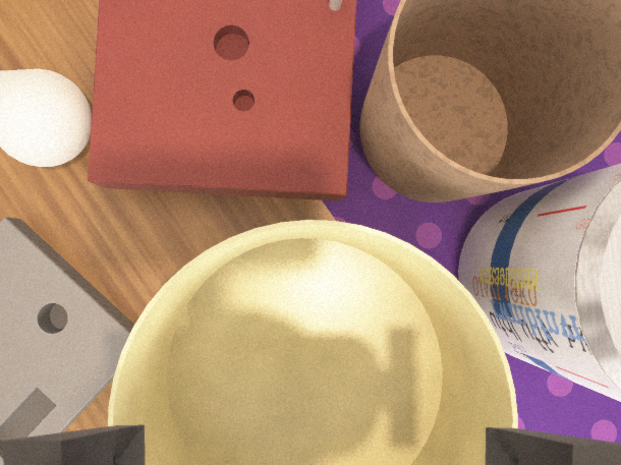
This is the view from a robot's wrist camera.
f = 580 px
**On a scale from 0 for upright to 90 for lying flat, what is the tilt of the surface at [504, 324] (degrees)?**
0

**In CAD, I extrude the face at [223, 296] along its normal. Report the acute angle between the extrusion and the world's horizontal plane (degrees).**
90

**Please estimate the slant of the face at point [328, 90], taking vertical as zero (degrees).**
90

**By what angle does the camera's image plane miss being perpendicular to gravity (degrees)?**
4

